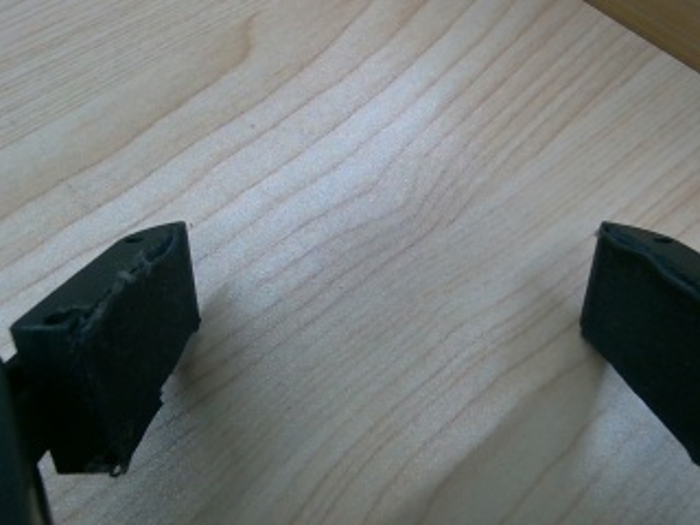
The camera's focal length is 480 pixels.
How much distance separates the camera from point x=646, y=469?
9cm.
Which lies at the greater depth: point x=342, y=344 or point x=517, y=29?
Point x=517, y=29.
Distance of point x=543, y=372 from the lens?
9cm.
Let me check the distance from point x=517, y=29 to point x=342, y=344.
10cm.
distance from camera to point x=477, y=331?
10cm.
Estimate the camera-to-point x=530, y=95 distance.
12cm.
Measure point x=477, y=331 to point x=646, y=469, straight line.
4cm.
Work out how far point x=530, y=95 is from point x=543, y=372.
7cm.
